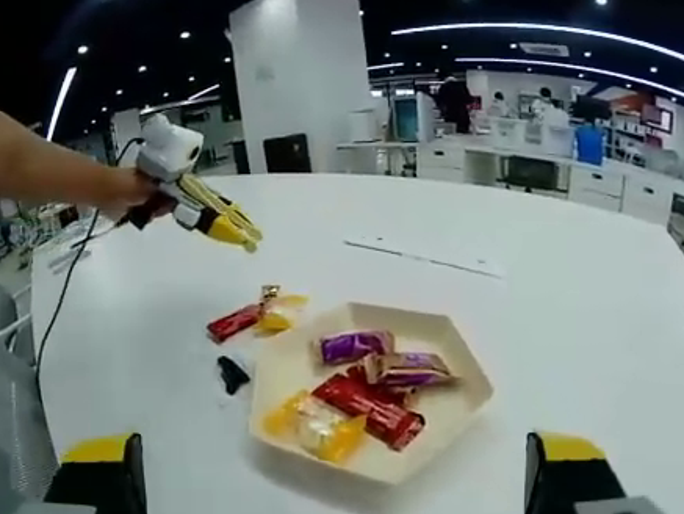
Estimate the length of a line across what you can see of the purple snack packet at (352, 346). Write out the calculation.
Actual span ≈ 7.6 cm
Edges: (319, 353), (393, 338)
Span in the image = √((393 - 319)² + (353 - 338)²) = 76 px
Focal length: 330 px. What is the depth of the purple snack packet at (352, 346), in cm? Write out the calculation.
Depth = focal length · actual span / span in the image = 330 · 7.6 / 76 = 33.0 cm
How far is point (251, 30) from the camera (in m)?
2.573
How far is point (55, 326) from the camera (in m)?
0.466
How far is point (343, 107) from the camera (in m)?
2.950
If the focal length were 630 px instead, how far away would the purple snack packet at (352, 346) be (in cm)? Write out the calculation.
Depth = focal length · actual span / span in the image = 630 · 7.6 / 76 = 63.0 cm
